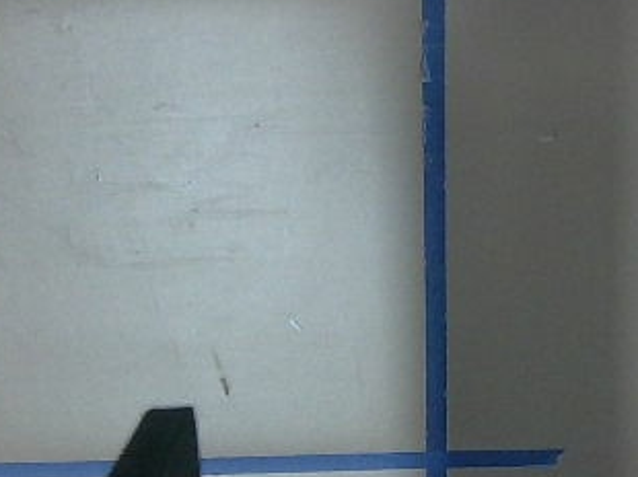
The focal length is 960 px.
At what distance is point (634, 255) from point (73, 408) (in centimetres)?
27.5

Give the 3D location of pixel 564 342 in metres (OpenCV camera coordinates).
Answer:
(0.116, 0.049, 0.447)

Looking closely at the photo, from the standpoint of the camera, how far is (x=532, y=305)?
1.449 ft

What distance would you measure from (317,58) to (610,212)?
147mm

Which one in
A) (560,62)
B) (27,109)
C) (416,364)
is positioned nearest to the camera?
(560,62)

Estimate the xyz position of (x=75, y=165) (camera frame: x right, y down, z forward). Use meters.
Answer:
(-0.106, -0.032, 0.433)

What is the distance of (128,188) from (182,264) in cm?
4.2

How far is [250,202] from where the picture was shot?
0.434m

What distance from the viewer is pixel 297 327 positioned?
455 mm

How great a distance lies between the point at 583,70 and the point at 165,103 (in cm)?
18.0

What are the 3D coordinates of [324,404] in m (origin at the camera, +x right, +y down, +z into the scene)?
(0.003, 0.079, 0.468)

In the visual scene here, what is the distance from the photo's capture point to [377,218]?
432 millimetres

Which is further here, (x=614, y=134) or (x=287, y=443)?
(x=287, y=443)

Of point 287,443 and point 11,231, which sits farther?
point 287,443

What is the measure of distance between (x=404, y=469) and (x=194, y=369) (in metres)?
0.114

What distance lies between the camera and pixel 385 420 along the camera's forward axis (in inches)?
18.47

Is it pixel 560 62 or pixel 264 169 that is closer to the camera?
pixel 560 62

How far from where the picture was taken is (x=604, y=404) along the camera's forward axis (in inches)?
18.01

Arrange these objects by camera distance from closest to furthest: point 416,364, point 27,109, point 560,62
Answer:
1. point 560,62
2. point 27,109
3. point 416,364

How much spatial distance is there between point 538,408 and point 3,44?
0.292m

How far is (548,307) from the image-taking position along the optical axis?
44.1 cm

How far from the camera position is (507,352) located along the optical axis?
0.451m

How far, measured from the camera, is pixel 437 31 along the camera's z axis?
399mm
